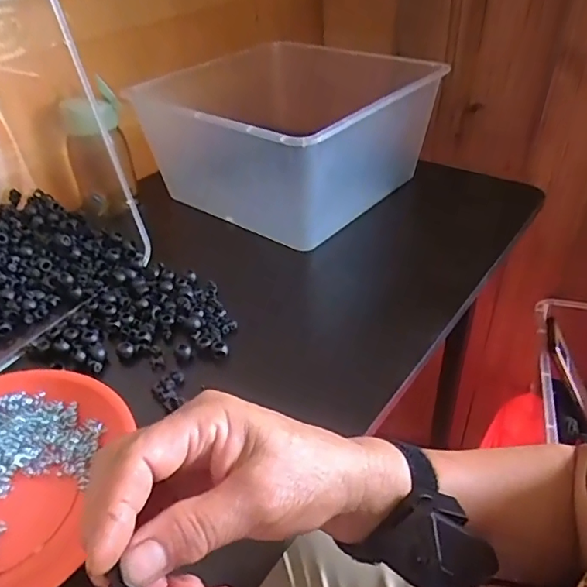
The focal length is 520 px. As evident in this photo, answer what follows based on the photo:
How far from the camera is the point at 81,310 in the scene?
1.674 ft

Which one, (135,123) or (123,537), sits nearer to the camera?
(123,537)

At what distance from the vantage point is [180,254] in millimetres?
729

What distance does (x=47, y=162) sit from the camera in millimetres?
635

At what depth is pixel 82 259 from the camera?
55.1cm

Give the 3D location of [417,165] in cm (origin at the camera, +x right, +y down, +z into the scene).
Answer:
(16.6, -17.3, 70.7)

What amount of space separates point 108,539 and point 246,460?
0.06 metres

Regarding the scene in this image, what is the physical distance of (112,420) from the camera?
389mm

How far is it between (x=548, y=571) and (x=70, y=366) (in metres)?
0.39

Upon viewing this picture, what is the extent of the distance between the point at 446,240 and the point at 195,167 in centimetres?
37.5

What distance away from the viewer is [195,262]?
2.405 feet

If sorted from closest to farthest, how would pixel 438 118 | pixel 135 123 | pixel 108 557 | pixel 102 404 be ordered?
pixel 108 557, pixel 102 404, pixel 135 123, pixel 438 118

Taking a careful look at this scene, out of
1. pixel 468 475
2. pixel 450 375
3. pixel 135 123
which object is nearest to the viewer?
pixel 468 475

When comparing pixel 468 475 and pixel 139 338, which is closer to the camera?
pixel 468 475

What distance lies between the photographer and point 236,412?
0.24m

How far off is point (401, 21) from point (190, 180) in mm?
488

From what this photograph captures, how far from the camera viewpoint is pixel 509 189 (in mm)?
701

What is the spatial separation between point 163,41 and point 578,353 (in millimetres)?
818

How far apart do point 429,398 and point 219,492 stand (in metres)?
0.90

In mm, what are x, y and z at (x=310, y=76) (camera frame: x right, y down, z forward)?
(24, -308, 743)

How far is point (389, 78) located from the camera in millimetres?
689

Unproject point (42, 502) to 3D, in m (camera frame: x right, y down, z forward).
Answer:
(-0.170, 0.142, 0.357)
